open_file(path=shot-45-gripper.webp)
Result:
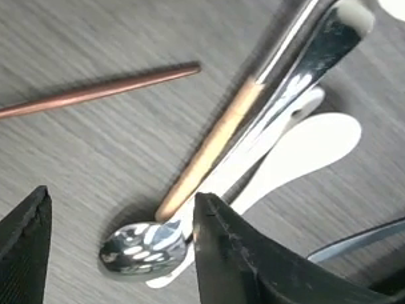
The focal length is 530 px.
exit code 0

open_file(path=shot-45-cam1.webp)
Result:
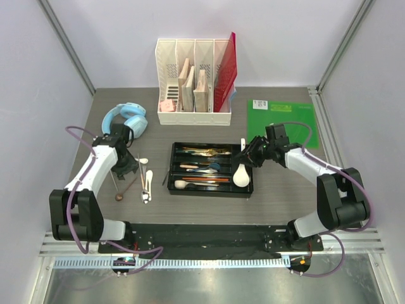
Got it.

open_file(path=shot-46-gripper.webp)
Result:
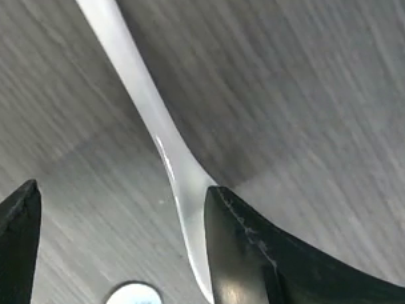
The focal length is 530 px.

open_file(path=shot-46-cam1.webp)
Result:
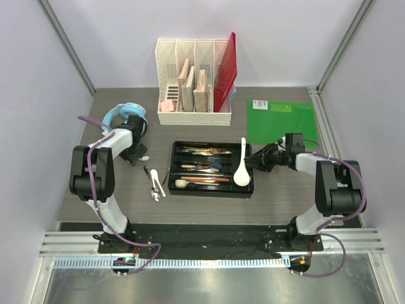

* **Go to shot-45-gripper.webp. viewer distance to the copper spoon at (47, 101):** 198 mm.
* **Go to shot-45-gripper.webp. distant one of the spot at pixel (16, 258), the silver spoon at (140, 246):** The silver spoon at (140, 246).
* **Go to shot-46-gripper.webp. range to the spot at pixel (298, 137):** 152 mm.
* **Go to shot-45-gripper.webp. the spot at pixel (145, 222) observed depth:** 240 mm.
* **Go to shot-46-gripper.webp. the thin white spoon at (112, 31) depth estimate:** 132 mm.
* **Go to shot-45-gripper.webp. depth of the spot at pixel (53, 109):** 206 mm.
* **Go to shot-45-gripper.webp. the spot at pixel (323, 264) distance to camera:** 263 mm.
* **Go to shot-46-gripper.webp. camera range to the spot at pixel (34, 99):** 139 mm.
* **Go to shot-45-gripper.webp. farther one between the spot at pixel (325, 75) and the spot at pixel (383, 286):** The spot at pixel (383, 286).
